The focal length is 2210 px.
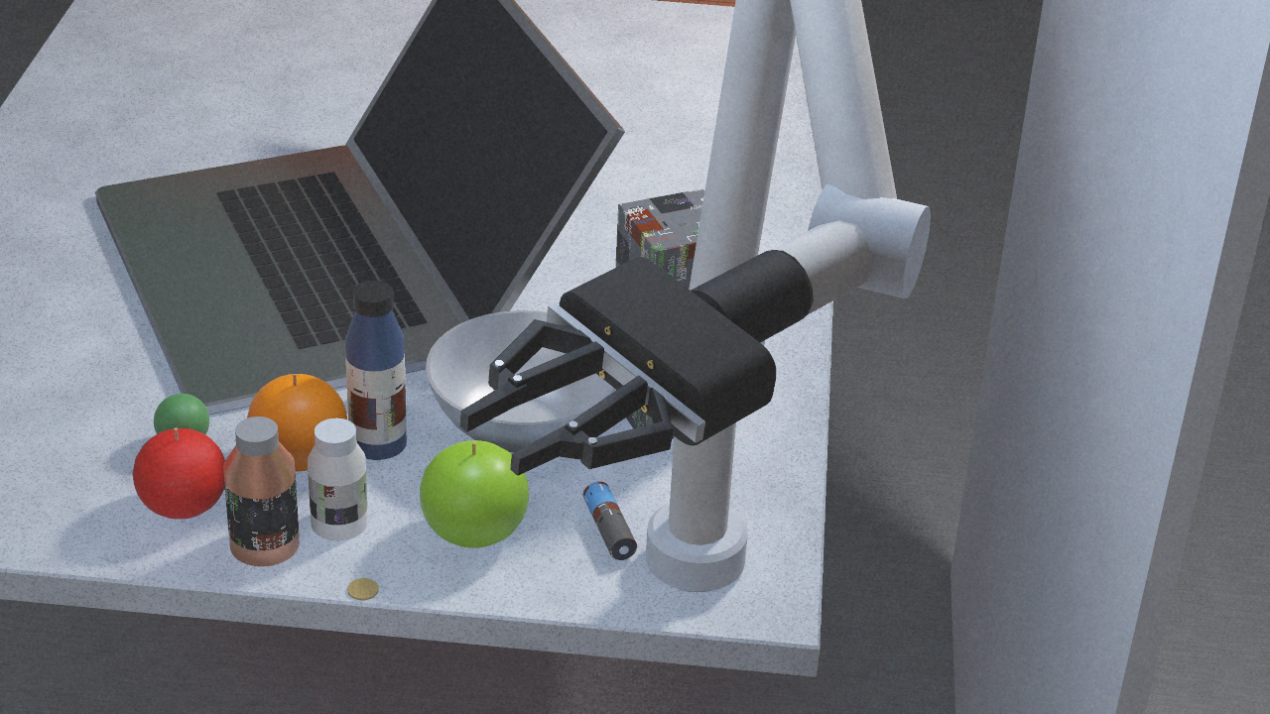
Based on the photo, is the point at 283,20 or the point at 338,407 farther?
the point at 283,20

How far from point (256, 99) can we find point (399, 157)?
0.804ft

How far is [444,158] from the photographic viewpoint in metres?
1.943

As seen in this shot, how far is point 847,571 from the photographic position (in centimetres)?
282.8

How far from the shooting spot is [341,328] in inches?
72.19

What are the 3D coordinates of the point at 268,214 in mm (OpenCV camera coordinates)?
(-328, -128, 1976)

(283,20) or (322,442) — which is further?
(283,20)

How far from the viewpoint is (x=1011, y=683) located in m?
2.133

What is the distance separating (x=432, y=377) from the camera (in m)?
1.713

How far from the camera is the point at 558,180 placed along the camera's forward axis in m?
1.798

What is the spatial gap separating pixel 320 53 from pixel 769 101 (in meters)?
0.930

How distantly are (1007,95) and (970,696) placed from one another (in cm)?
168.5

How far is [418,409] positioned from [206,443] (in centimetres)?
20.2

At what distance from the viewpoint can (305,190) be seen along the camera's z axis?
2.012 metres

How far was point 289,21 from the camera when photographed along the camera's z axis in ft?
7.597

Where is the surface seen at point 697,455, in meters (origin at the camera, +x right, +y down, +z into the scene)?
(0.043, 0.069, 1.544)

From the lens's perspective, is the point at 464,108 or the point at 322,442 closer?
the point at 322,442
